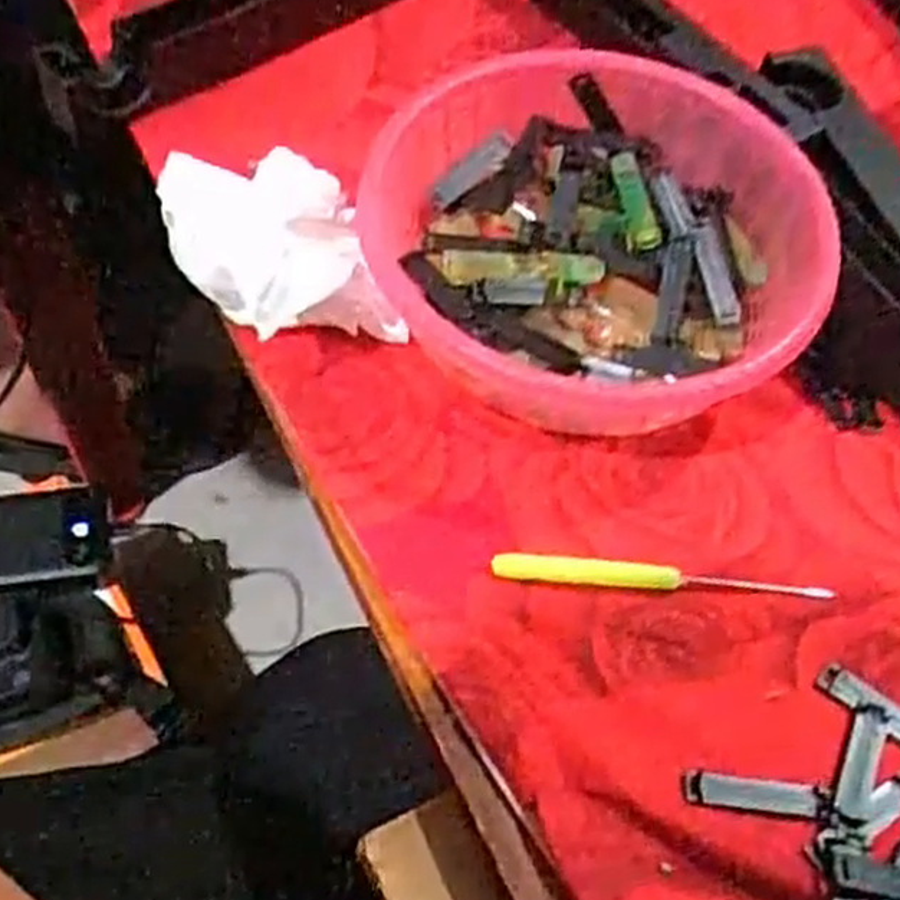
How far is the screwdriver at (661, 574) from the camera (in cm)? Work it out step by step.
Edges: (490, 565), (835, 593)
Physical size parallel to the image plane ≈ 11.8 cm
Apparent size = √((835 - 490)² + (593 - 565)²) = 346 px
Focal length ≈ 1110 px
Distance from the camera = focal length · physical size / apparent size = 1110 · 11.8 / 346 = 37.9 cm
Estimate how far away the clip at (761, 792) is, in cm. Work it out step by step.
Edges: (681, 786), (824, 805)
Physical size parallel to the image plane ≈ 4.5 cm
Apparent size = √((824 - 681)² + (805 - 786)²) = 144 px
Distance from the camera = focal length · physical size / apparent size = 1110 · 4.5 / 144 = 34.7 cm
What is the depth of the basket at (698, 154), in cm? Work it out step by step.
Edges: (359, 241), (841, 241)
Physical size parallel to the image plane ≈ 18.3 cm
Apparent size = 841 - 359 = 482 px
Distance from the camera = focal length · physical size / apparent size = 1110 · 18.3 / 482 = 42.1 cm
